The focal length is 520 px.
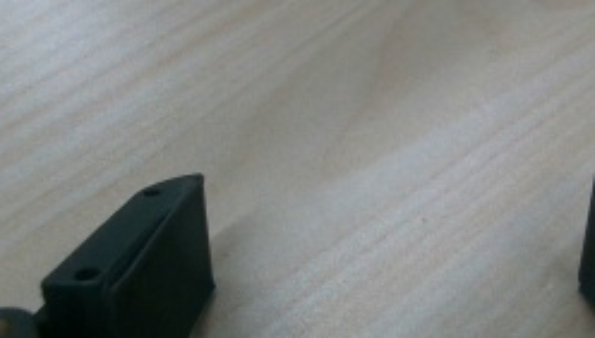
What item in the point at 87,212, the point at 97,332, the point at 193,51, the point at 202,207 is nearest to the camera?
the point at 97,332

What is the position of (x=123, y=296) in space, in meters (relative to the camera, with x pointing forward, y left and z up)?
(0.066, 0.021, -0.015)

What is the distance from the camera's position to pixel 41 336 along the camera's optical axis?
0.07 meters

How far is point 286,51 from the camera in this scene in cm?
13.6

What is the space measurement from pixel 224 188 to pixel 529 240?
6.7 cm

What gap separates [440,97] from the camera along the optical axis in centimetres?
12.5

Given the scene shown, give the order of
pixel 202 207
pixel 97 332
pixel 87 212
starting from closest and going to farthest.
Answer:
pixel 97 332
pixel 202 207
pixel 87 212

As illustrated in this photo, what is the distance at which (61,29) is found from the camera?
0.481 ft

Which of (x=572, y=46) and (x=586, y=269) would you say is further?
(x=572, y=46)

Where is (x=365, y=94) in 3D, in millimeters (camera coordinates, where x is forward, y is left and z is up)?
(127, -17, 18)

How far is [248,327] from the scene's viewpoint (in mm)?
102

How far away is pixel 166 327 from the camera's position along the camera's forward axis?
0.08 meters

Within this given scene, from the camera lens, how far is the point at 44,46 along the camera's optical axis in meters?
0.14

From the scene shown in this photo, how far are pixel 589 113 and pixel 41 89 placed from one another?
0.13 metres

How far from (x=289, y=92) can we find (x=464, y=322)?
6.7 cm

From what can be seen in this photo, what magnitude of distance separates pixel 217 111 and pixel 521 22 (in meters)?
0.08

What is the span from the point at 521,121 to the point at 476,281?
0.04 m

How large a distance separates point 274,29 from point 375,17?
1.07 inches

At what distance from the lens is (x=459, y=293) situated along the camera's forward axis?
0.10 m

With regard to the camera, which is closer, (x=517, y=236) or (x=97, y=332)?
(x=97, y=332)

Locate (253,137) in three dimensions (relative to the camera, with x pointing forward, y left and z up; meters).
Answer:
(0.124, 0.010, 0.007)

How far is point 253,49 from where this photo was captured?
0.14m
